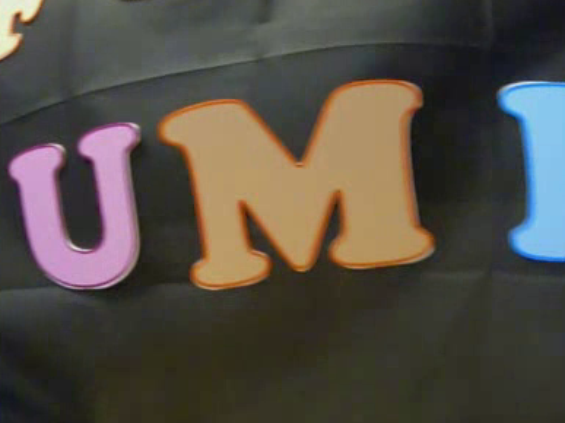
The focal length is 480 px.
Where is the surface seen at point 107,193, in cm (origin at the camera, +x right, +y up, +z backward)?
(-27.1, 4.8, -73.1)

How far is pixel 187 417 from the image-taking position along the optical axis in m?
0.740

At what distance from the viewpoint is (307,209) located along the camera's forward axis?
0.693m

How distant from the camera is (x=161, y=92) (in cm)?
73.7

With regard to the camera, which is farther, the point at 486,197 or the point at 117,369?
the point at 117,369

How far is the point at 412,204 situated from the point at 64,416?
762 millimetres

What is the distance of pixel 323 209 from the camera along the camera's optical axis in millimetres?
690

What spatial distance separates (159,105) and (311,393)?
569mm

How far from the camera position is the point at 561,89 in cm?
64.8

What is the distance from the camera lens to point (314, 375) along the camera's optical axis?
693 mm

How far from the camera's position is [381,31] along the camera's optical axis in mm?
706

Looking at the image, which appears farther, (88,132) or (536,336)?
(88,132)

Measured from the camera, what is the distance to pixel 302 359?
2.288ft

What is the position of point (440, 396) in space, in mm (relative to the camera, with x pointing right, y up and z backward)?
(241, -304, -646)

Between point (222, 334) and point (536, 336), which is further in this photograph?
point (222, 334)

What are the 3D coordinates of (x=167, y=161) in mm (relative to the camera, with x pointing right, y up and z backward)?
(-174, 96, -731)

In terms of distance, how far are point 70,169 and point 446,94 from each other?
0.590 meters

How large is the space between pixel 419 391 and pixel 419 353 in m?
0.069

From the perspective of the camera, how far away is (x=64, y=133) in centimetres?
75.3

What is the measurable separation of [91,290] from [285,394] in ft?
1.235

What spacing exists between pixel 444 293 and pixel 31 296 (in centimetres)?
68.8
